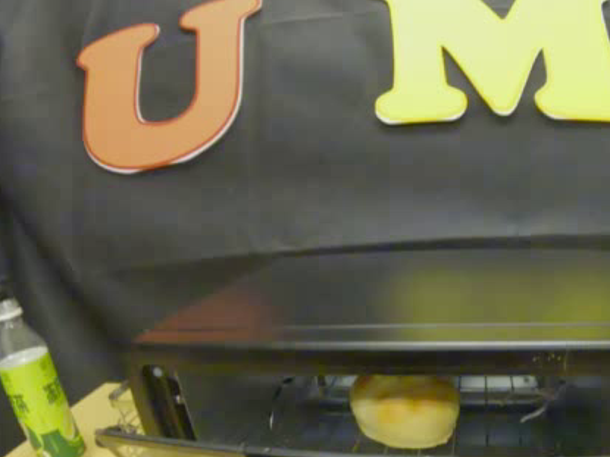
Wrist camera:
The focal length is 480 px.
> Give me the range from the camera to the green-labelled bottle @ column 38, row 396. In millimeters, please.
399mm
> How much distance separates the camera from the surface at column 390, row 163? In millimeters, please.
581mm
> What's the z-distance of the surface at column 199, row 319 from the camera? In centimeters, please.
26.2cm
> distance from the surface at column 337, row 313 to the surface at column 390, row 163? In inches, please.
15.0in
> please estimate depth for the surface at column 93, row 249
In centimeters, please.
68.4cm
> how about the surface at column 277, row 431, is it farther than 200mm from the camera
Yes
